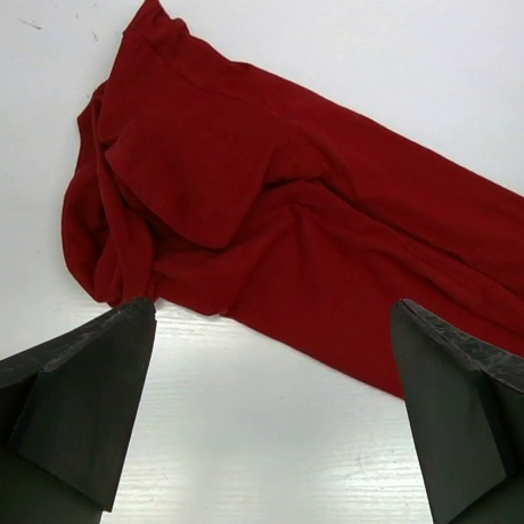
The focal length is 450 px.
How far is the red cloth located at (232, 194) laterally from where the fingertips are?
a. 4.0 centimeters to the left b. 4.0 centimeters to the right
a.
Tell me the along-axis distance from the gripper's tips to the red cloth.
a. 5.5 centimeters b. 10.2 centimeters c. 18.9 centimeters d. 3.0 centimeters
c.
